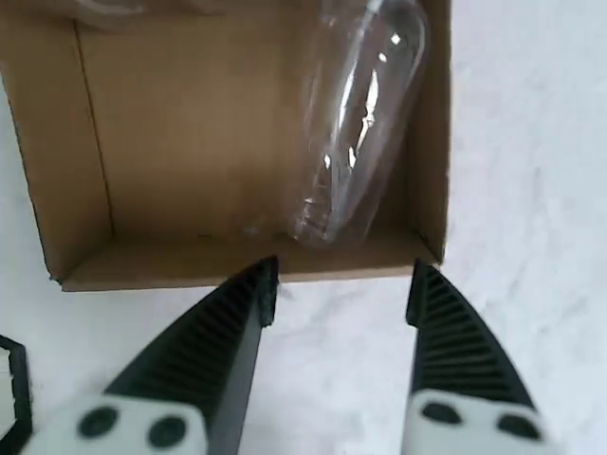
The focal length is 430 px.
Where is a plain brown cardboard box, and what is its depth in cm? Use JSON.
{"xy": [156, 127], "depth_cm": 21.5}
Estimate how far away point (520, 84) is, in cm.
20.6
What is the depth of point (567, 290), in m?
0.229
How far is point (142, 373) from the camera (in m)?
0.088
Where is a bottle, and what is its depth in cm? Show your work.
Pixel: (372, 43)
Edges: (306, 110), (403, 130)
Span in the image = √((403 − 306)² + (130 − 110)²) = 99 px
True span ≈ 4.8 cm
Distance = focal length × true span ÷ span in the image = 430 × 4.8 ÷ 99 = 20.8 cm
